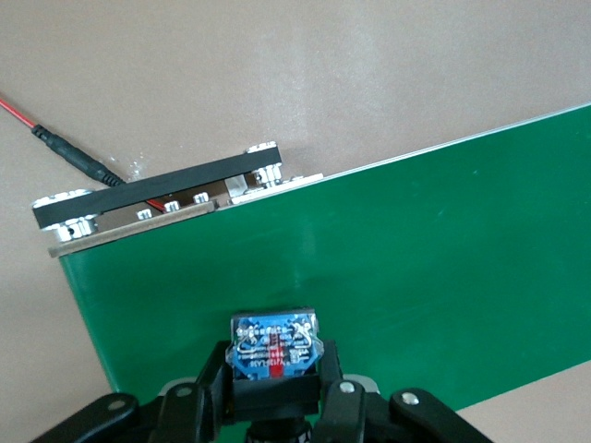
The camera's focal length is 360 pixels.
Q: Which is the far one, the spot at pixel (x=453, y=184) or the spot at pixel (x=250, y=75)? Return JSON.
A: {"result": "spot at pixel (x=250, y=75)"}
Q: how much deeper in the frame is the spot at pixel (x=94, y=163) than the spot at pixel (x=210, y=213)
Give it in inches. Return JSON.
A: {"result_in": 1.9}
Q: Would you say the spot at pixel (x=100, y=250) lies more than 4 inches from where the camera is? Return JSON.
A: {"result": true}
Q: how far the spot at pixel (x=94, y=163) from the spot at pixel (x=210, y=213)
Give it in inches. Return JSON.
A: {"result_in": 4.0}
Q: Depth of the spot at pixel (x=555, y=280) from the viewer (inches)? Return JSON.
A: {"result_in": 8.0}
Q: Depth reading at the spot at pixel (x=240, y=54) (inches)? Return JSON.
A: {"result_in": 9.0}
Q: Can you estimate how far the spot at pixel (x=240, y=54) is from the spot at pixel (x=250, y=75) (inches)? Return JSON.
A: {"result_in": 0.5}
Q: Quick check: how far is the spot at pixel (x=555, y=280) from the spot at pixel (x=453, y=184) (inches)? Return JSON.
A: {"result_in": 3.3}
